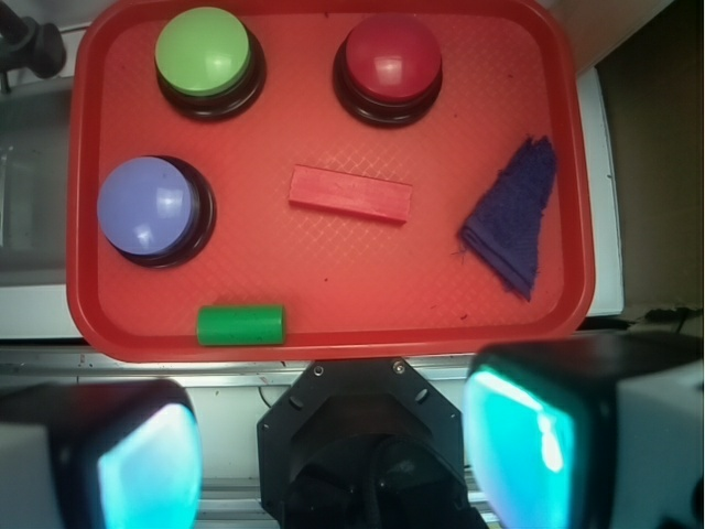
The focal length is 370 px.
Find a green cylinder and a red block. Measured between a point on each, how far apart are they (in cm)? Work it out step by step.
Green cylinder: at (239, 324), depth ≈ 25.6 cm
Red block: at (351, 194), depth ≈ 27.9 cm
Difference in the image plane ≈ 12.5 cm
Depth difference = 27.9 − 25.6 = 2.3 cm
Straight-line distance = √(difference in the image plane² + depth difference²) = √(12.5² + 2.3²) = 12.7 cm
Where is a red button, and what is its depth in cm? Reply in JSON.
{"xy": [388, 58], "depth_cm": 25.8}
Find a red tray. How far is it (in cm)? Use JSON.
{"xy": [331, 276], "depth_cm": 28.4}
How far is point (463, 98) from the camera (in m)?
0.29
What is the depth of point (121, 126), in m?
0.28
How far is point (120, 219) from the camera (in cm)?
24.7
